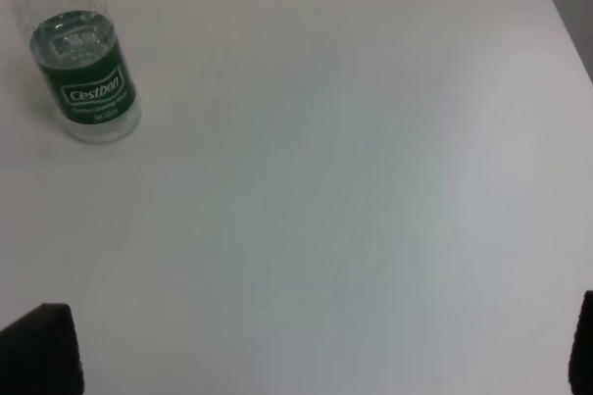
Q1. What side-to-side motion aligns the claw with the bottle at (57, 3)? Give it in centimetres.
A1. 14.4 cm to the left

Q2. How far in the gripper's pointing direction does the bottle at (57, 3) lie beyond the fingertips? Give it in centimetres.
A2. 24.9 cm

